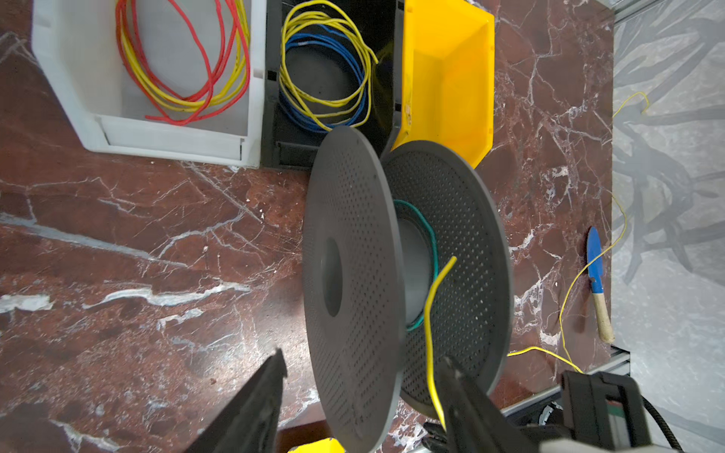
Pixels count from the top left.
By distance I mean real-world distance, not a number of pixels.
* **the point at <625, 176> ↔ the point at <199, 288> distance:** 33.6in.
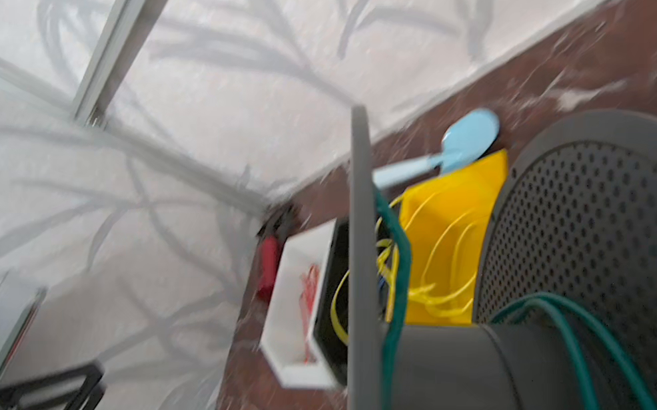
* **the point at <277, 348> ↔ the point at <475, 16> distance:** 18.6in.
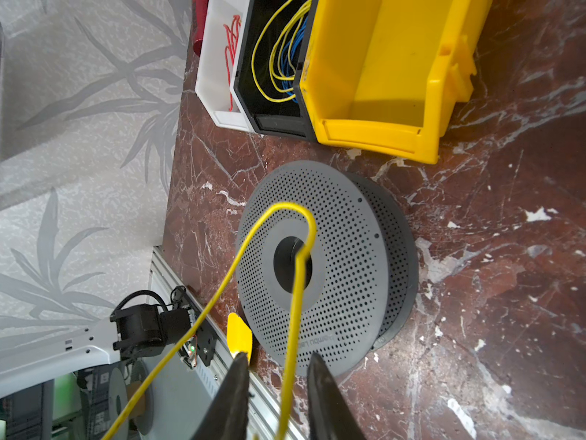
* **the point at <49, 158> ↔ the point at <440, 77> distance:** 29.5in.
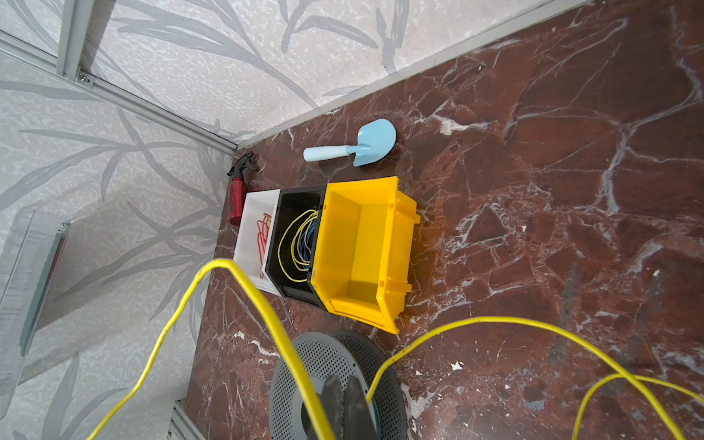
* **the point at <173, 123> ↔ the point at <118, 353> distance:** 23.1in.
